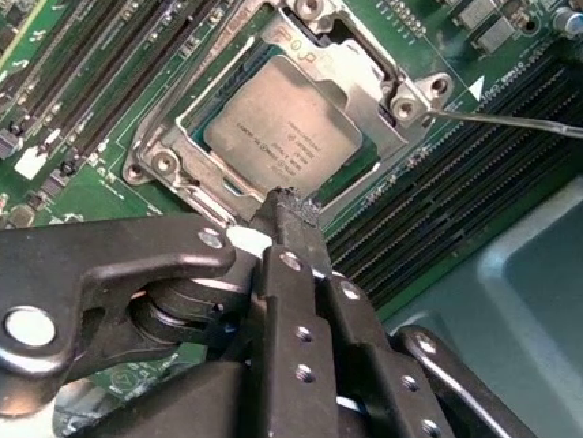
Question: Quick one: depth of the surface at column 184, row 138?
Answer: ~18.2 centimetres

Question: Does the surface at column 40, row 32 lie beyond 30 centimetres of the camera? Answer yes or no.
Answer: no

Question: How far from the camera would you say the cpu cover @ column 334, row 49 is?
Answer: ~16.5 centimetres

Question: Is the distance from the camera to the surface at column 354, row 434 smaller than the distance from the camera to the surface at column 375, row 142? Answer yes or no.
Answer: yes

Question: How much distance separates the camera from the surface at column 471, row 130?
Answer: ~19.4 centimetres

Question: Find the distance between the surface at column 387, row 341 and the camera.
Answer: ~11.9 centimetres

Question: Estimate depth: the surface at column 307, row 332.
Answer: ~9.6 centimetres

